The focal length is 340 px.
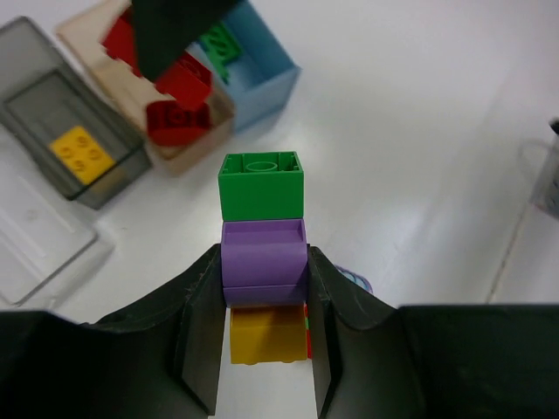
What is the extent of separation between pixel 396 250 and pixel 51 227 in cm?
35.6

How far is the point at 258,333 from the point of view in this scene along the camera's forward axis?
140mm

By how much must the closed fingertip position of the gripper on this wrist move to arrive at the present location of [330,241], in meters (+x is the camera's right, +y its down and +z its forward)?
(0.058, 0.016, 0.222)

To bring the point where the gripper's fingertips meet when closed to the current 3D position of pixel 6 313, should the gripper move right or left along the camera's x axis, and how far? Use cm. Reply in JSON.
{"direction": "left", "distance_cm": 2.1}

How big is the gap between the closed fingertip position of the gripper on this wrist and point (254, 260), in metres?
0.024

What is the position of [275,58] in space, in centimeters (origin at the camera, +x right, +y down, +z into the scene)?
(-0.8, -15.6, 35.3)

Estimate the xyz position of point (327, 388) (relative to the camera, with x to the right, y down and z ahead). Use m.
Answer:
(0.010, 0.042, 0.079)

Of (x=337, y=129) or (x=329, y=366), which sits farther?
(x=337, y=129)

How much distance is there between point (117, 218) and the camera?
0.338m

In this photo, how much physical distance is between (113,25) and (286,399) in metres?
0.333

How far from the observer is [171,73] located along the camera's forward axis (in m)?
0.204

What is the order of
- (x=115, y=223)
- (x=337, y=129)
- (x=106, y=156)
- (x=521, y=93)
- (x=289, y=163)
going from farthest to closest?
(x=521, y=93), (x=337, y=129), (x=115, y=223), (x=106, y=156), (x=289, y=163)

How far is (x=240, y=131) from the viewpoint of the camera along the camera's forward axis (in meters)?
0.378

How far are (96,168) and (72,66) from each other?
0.112 metres

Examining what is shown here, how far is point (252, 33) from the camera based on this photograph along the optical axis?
36.3cm

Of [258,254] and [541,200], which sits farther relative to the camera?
[541,200]

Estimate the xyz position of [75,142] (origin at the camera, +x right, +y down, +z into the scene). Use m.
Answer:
(-0.187, -0.061, 0.307)

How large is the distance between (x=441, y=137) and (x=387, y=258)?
0.567ft

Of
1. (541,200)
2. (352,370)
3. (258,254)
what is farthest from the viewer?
(541,200)

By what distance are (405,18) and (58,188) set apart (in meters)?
0.460

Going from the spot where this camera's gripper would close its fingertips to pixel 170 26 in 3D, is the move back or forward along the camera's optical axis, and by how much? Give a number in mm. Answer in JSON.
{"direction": "forward", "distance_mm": 30}

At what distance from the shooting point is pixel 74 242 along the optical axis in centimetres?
32.6

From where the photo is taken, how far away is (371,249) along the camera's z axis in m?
0.377

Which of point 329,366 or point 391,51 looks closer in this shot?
point 329,366

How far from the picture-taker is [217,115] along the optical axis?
1.136 ft

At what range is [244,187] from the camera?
0.421 feet

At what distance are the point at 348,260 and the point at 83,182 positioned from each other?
27.1 centimetres
